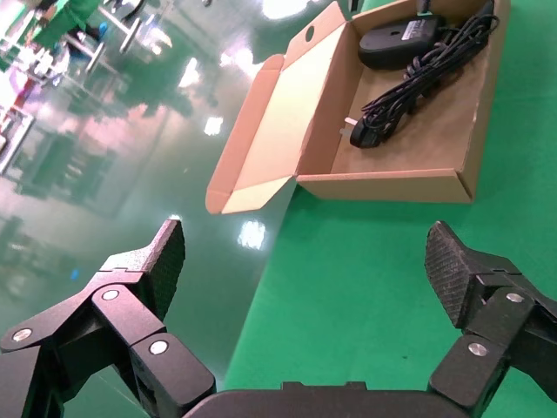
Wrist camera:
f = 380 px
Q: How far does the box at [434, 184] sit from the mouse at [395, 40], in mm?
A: It comes to 211 mm.
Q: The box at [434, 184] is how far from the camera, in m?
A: The depth is 0.324 m.
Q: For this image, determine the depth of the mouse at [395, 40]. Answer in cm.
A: 44.1 cm or so.
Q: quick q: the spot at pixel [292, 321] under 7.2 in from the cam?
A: nope
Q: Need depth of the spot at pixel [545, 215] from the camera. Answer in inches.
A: That's 11.9 in.
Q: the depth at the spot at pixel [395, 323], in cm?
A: It's about 34.0 cm away.
